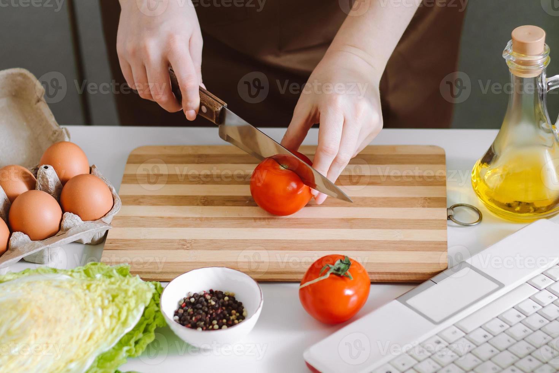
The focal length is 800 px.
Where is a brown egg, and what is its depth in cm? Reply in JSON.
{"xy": [35, 215], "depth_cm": 75.6}
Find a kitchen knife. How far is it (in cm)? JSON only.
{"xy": [256, 141], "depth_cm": 86.6}
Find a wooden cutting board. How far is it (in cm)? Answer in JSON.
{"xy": [272, 246], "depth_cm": 80.2}
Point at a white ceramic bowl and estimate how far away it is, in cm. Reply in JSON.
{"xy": [216, 283], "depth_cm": 72.0}
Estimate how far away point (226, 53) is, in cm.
110.8
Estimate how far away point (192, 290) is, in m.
0.71
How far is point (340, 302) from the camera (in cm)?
69.3
